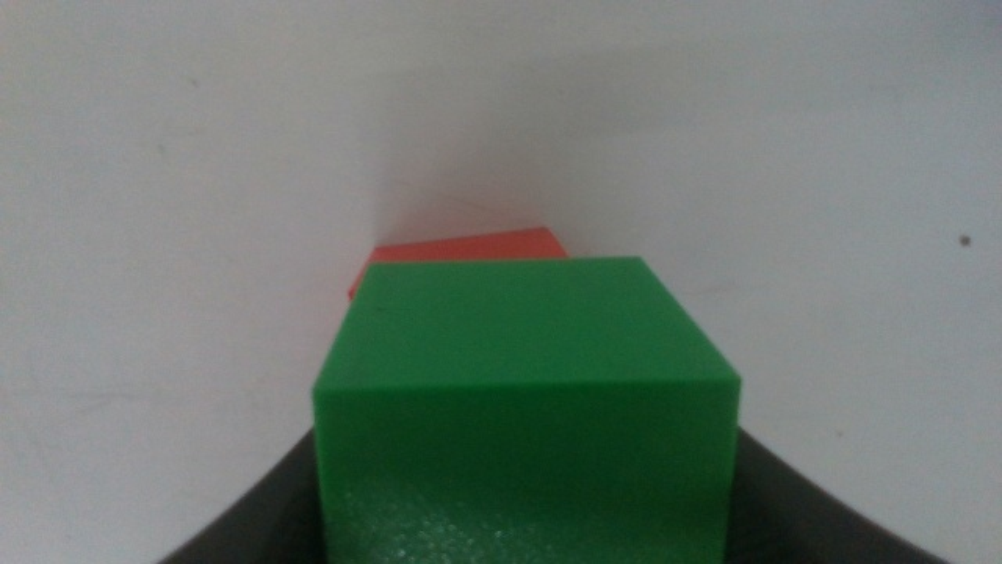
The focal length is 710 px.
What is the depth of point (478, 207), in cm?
19.8
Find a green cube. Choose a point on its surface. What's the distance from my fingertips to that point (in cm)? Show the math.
Where the fingertips would meet: at (530, 456), depth: about 11.9 cm
Green cube: at (526, 390), depth: about 8.6 cm
Ahead = object depth - fingertip depth = 8.6 - 11.9 = -3.3 cm
Right of the fingertips: about -0.2 cm
Down from the fingertips: about -1.6 cm
Distance = sqrt(ahead^2 + right^2 + down^2) = sqrt((-3.3)^2 + (-0.2)^2 + (-1.6)^2) = 3.7 cm
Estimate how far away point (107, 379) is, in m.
0.201
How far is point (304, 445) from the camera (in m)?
0.103
